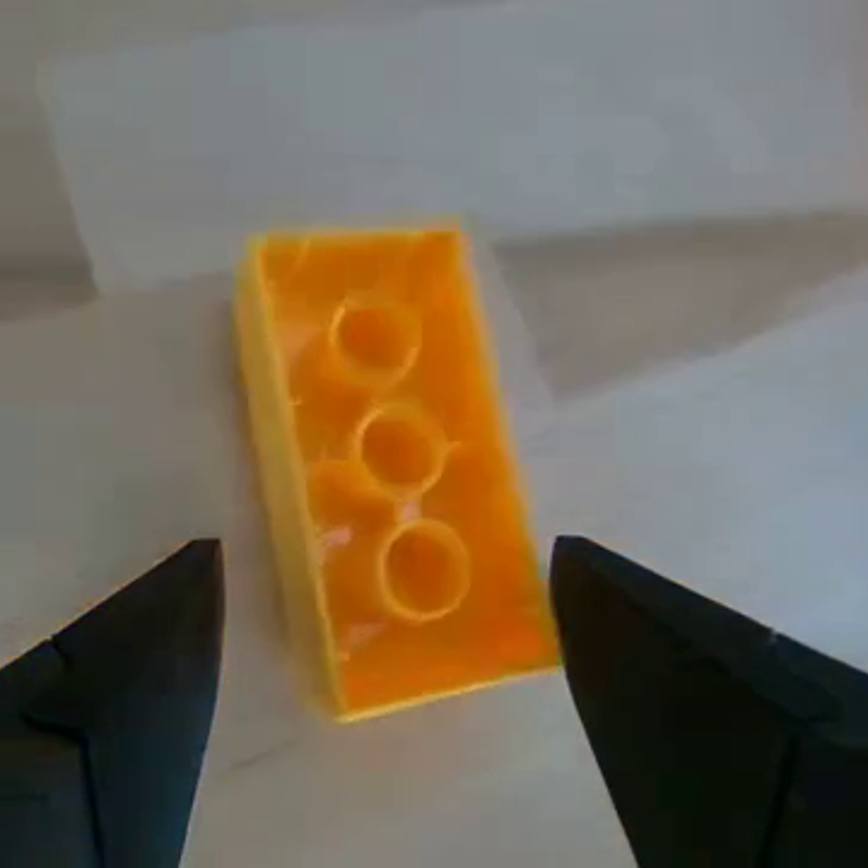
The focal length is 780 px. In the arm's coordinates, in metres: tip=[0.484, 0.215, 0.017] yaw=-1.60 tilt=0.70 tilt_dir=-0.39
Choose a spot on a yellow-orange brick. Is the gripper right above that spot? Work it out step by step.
Yellow-orange brick: at (391, 493)
Spot straight below the gripper: (395, 568)
Gap right in the image ≈ -0.002 m
Gap up in the image ≈ 0.010 m
Image right, in the arm's axes = (cos(yaw), sin(yaw)) = (cos(-1.60), sin(-1.60)) = (-0.029, -1.000)
Image up, in the arm's axes = (-sin(yaw), cos(yaw)) = (1.000, -0.029)
Move = gap right × image right + gap up × image up = -0.002 × (-0.029, -1.000) + 0.010 × (1.000, -0.029) = (0.010, 0.002) m
Target = tip + move = (0.484, 0.215) + (0.010, 0.002) = (0.494, 0.217) m
Distance to move = √(0.010² + 0.002²) = 0.010 m
Lined up (within 0.02 m)? 0.010 < 0.02, so yes
